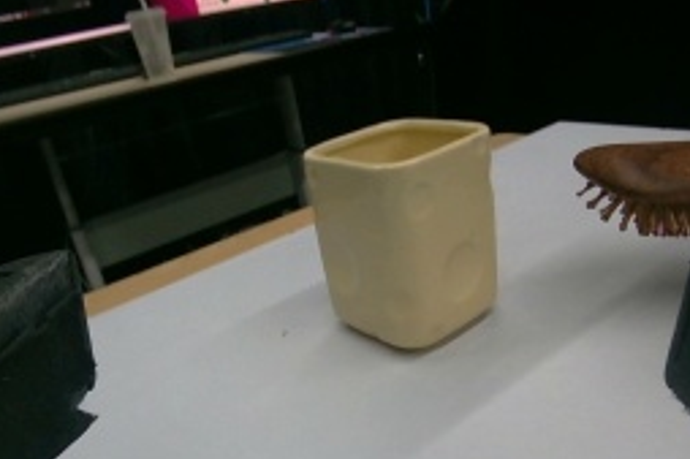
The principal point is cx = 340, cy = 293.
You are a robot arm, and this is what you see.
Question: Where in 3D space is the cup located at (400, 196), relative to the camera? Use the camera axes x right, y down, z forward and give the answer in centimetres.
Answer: (2.9, -4.7, 28.4)

